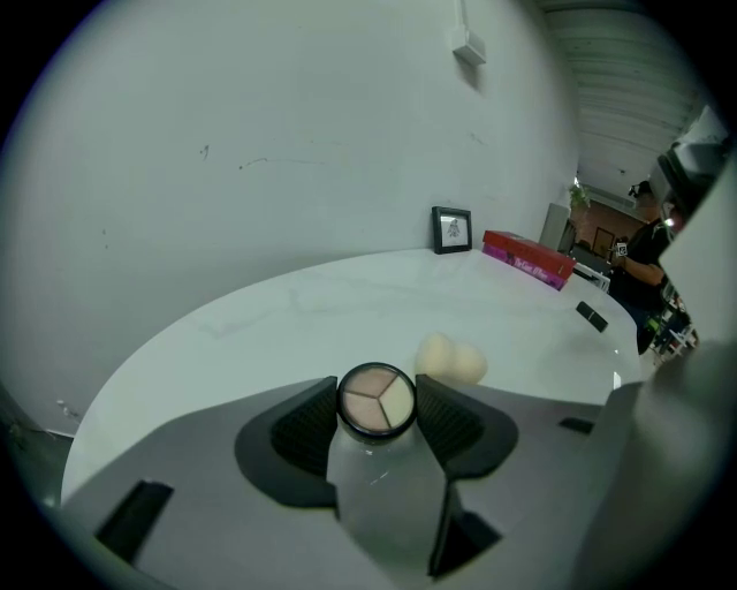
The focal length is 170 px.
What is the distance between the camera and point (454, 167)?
35.0 centimetres

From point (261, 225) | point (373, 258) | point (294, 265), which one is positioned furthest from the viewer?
point (373, 258)

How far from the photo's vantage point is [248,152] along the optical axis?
0.184 metres

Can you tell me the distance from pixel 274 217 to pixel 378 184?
19.8 centimetres

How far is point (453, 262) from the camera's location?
1.208ft

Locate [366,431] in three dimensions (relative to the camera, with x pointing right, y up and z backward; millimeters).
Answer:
(-2, -68, -72)

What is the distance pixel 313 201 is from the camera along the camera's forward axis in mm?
268

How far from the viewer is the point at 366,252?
36.4 centimetres

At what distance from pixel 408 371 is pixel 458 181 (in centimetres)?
47.2

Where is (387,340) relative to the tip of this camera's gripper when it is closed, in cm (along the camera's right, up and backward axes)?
(0.8, 0.8, -5.7)

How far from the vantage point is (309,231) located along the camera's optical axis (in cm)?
28.9

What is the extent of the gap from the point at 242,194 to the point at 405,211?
31.3 cm

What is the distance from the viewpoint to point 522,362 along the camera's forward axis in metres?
0.140

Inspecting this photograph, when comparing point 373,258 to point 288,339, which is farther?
point 373,258

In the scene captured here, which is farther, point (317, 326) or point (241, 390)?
point (317, 326)

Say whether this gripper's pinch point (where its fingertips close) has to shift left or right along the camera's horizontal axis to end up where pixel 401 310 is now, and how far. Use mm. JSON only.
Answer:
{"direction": "right", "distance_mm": 28}

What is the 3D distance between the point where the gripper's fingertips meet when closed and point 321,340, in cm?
7.6

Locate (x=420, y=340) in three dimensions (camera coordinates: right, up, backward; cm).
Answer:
(4.9, -4.7, -16.8)

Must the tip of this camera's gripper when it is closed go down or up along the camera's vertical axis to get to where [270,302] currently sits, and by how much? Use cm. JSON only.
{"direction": "up", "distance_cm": 4.3}

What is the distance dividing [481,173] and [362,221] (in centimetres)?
40.4

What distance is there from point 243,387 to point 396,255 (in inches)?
13.55

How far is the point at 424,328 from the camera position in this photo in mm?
183

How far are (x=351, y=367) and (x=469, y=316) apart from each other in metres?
0.159

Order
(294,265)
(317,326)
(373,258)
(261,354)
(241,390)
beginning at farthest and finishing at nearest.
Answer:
(373,258) > (294,265) > (317,326) > (261,354) > (241,390)

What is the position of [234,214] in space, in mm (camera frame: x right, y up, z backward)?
(-217, 126, -219)

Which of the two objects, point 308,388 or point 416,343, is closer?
point 308,388

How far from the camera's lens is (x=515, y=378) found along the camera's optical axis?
4.96 inches
